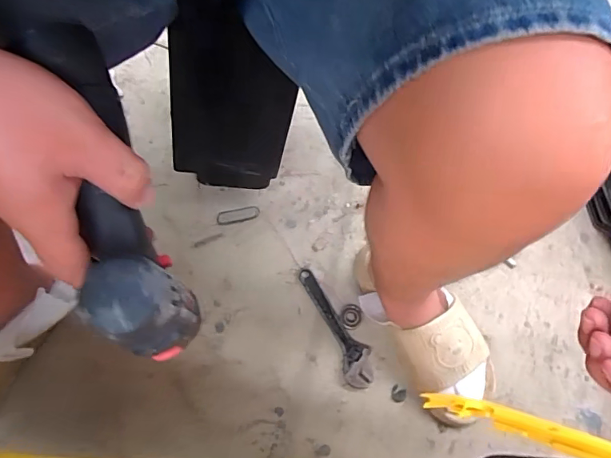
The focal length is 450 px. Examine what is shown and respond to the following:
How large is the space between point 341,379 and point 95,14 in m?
0.532

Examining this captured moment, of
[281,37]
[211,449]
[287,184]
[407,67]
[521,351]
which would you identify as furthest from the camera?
[287,184]

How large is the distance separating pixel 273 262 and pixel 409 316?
231mm

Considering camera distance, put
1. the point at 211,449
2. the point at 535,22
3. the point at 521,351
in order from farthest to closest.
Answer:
the point at 521,351 > the point at 211,449 > the point at 535,22

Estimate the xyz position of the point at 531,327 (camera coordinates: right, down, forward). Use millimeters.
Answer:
(351, 153, 703)

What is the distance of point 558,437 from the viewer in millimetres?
373

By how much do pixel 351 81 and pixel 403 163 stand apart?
6.7 centimetres

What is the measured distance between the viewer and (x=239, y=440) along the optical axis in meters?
0.617

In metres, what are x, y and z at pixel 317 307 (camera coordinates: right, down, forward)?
(0.019, 0.119, 0.693)

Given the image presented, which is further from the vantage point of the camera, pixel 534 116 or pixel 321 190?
pixel 321 190

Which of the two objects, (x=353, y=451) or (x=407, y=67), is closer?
(x=407, y=67)

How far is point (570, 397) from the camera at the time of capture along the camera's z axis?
26.09 inches

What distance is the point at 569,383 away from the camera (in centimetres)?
67.2

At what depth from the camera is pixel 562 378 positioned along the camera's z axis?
2.211 ft

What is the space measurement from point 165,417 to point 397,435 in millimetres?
319

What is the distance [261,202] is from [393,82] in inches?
21.16

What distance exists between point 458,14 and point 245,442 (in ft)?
1.901

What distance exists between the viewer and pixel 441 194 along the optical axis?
0.806 ft

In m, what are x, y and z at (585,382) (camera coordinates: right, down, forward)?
(0.415, 0.227, 0.672)

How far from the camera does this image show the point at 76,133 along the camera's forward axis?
0.738 feet

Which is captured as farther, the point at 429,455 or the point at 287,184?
the point at 287,184

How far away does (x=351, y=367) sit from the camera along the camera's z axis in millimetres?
654

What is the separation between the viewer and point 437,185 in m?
0.246
